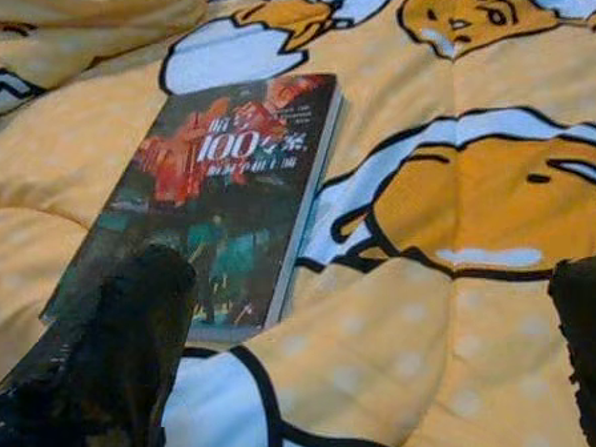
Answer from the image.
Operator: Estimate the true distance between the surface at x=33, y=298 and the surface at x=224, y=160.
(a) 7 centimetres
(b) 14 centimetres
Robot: (b)
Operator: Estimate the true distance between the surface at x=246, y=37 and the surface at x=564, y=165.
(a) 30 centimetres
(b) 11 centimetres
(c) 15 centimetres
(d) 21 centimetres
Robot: (a)
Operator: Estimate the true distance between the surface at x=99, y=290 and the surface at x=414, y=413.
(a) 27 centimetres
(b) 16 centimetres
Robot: (b)
